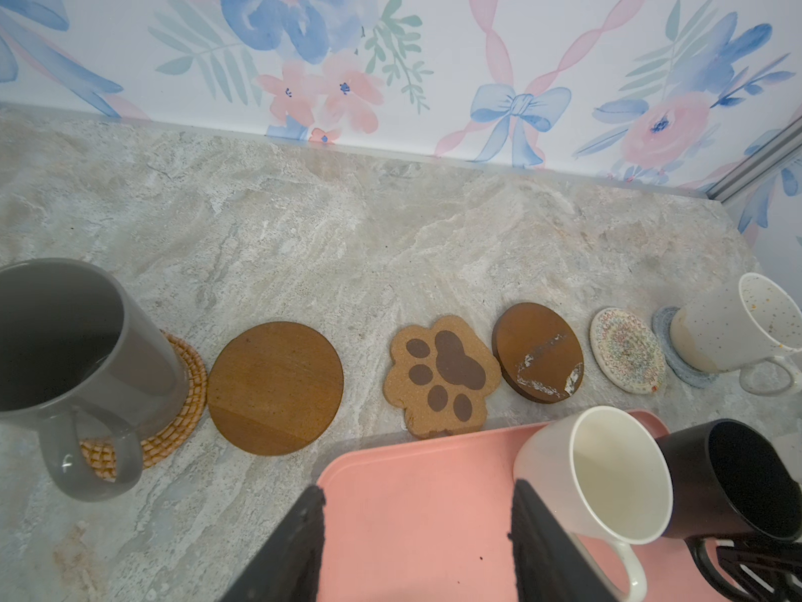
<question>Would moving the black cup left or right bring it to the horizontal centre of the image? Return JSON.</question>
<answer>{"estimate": "left"}</answer>
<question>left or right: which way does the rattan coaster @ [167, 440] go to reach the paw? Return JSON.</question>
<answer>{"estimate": "right"}</answer>
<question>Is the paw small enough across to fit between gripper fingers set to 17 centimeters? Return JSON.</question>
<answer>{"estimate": true}</answer>
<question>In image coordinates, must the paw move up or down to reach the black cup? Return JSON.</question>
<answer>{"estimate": "down"}</answer>
